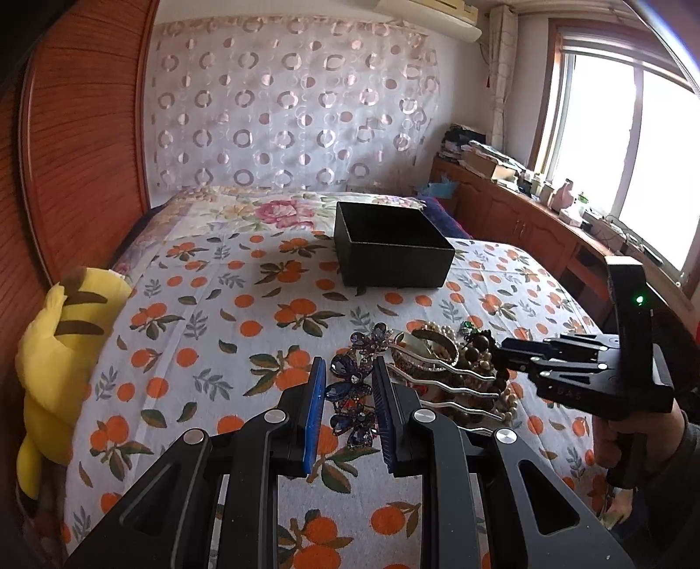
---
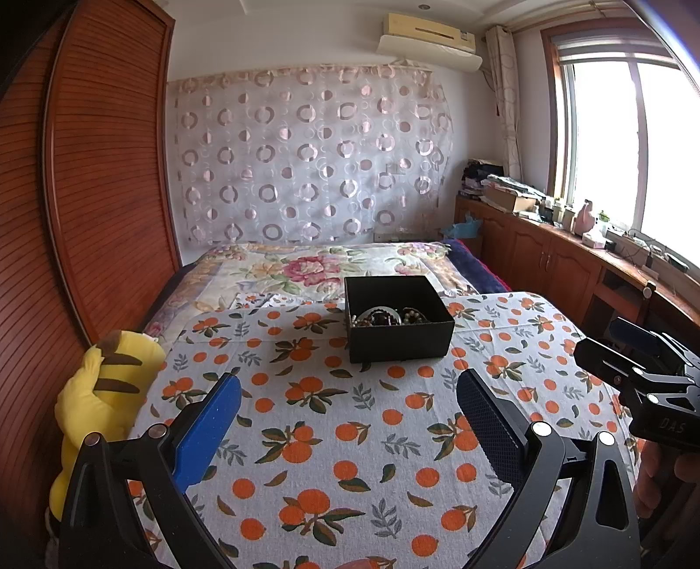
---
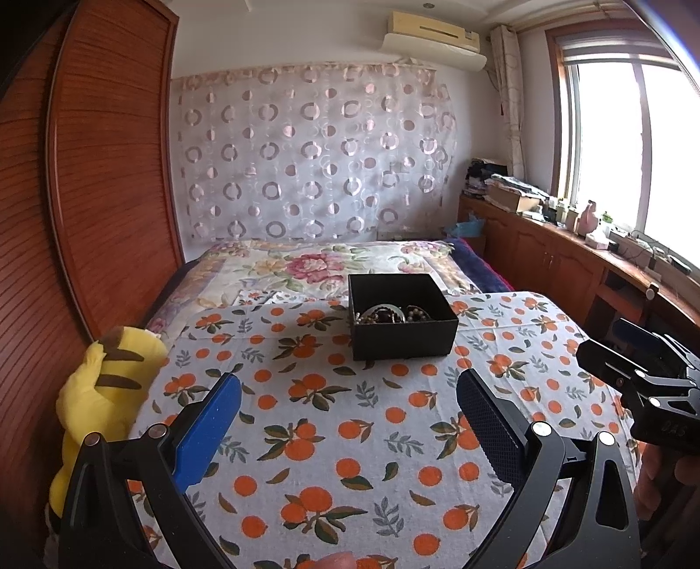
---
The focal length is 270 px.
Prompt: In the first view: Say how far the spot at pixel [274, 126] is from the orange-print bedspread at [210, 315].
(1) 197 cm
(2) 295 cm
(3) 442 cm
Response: 1

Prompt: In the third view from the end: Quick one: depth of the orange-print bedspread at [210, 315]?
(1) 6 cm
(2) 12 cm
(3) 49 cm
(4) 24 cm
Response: 4

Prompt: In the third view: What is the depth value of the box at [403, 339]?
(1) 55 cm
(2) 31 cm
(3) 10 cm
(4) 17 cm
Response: 2

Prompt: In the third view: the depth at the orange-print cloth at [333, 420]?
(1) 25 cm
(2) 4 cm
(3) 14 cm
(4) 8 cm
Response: 1

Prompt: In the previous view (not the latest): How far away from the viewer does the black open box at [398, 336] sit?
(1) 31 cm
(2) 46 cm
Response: 1

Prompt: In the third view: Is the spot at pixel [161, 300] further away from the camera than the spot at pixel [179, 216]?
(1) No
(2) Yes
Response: 1

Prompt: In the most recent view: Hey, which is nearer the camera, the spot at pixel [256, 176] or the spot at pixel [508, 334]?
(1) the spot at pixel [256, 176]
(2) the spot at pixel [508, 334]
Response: 2

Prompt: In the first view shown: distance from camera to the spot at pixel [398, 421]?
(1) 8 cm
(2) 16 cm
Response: 1

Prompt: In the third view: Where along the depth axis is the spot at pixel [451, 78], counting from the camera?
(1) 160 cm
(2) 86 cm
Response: 1

